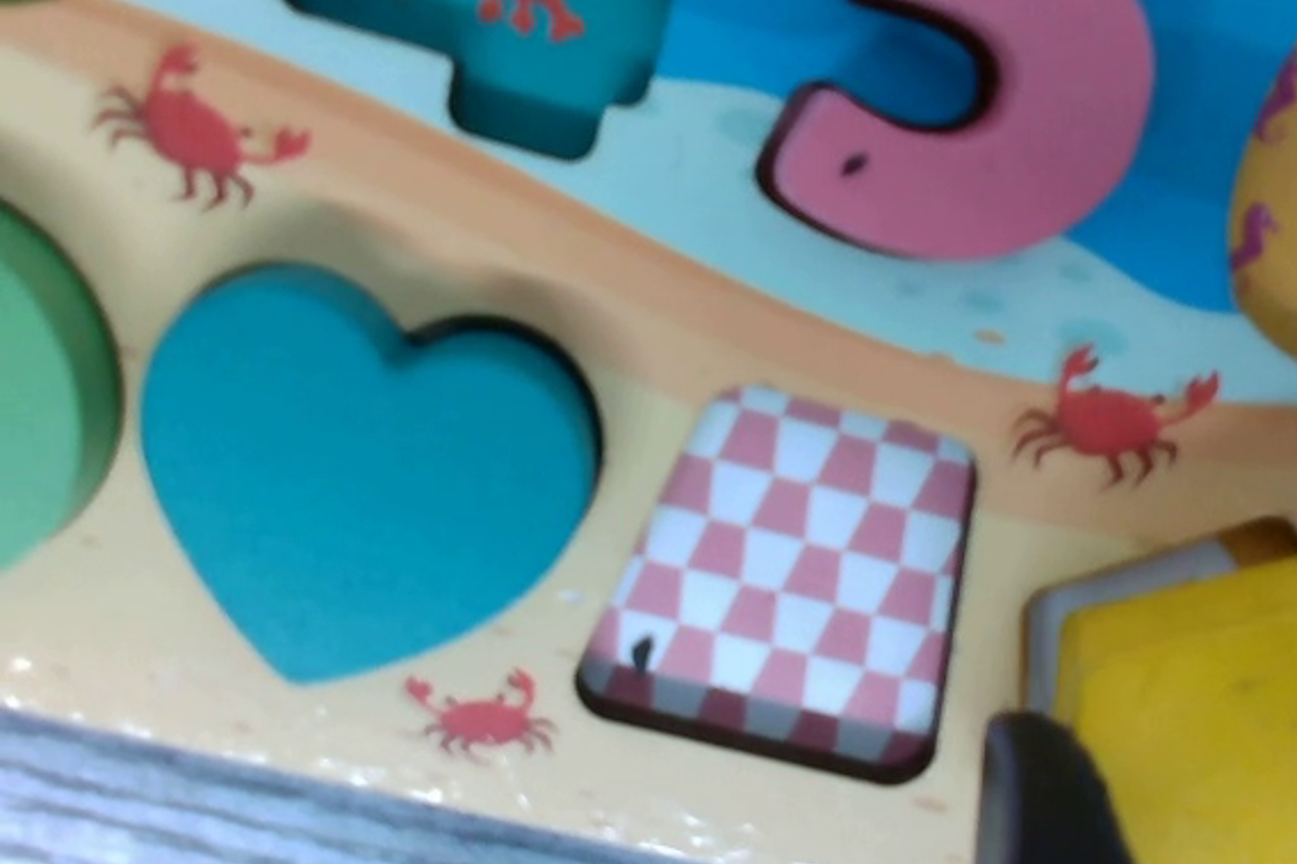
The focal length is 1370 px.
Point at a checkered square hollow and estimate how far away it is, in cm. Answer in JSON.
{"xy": [787, 582], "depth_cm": 10.2}
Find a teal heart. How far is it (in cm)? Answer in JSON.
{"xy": [354, 463], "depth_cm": 8.9}
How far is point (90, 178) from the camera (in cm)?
8.9
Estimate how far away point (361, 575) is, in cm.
9.2
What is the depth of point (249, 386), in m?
0.087
